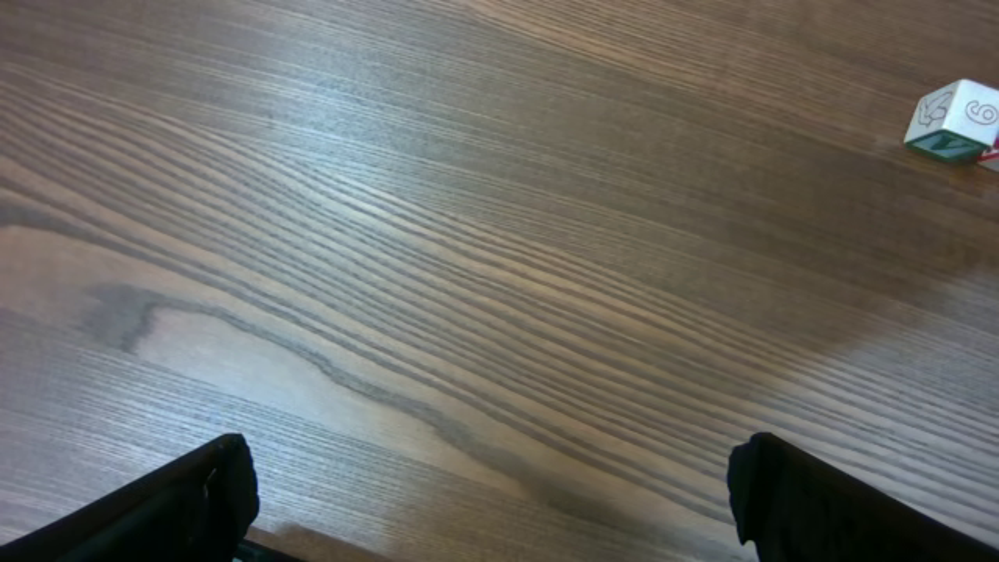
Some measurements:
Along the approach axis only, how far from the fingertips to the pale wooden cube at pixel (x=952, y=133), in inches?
approx. 8.5 in

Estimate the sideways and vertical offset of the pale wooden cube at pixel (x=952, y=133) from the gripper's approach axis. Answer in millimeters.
251 mm to the right and 24 mm up

